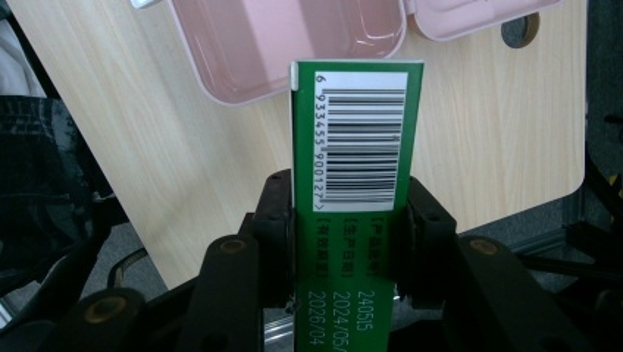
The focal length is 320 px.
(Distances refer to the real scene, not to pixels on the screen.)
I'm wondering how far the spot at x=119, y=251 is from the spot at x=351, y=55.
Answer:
approximately 41.6 in
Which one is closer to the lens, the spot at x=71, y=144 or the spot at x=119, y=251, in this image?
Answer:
the spot at x=71, y=144
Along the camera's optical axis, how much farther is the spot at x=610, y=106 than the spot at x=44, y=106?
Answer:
approximately 31.1 in
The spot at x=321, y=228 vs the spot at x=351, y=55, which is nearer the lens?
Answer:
the spot at x=321, y=228
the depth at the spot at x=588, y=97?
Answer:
approximately 44.8 in
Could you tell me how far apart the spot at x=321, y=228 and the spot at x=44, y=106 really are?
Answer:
approximately 17.2 in
